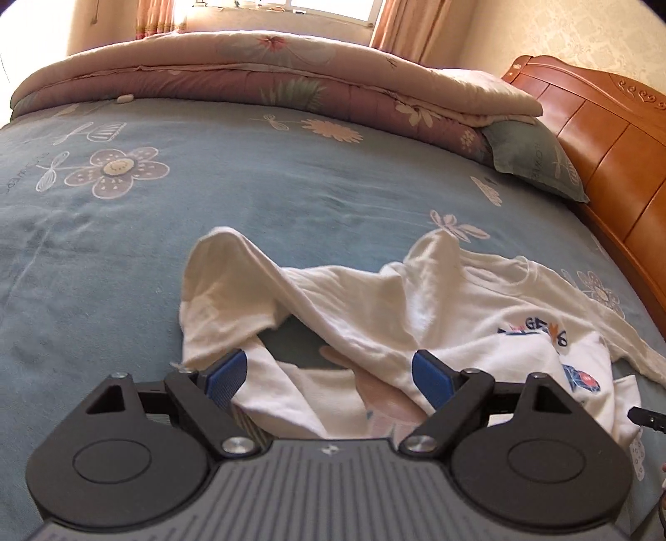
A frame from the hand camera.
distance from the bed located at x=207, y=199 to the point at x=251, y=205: 6 cm
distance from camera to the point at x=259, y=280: 24 cm
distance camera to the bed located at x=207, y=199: 36 cm
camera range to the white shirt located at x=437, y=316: 30 cm
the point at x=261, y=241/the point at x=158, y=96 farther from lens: the point at x=158, y=96
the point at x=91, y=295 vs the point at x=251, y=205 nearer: the point at x=91, y=295
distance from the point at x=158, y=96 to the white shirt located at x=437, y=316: 87 cm
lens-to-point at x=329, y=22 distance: 168 cm
